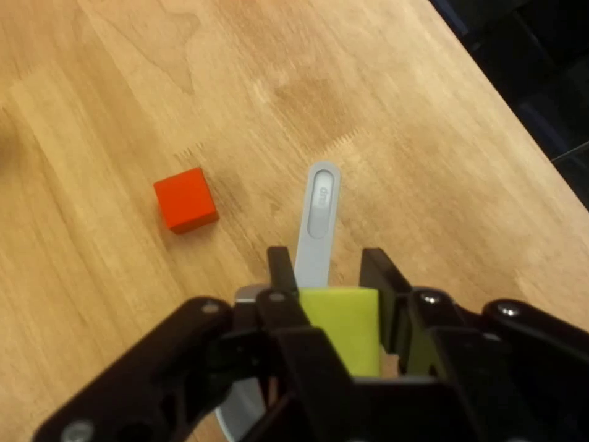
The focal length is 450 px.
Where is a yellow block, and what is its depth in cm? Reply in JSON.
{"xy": [341, 308], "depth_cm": 14.6}
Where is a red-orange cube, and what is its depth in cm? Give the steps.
Location: (187, 206)
Edge pixels: (161, 210), (209, 193)
Size in pixels = sqrt((209 - 161)^2 + (210 - 193)^2) = 51 px
Actual size: about 3.3 cm
Depth = focal length * actual size / size in pixels = 450 * 3.3 / 51 = 29.1 cm
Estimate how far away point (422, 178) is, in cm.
31.8
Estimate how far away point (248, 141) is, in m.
0.325
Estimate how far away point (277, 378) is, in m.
0.099
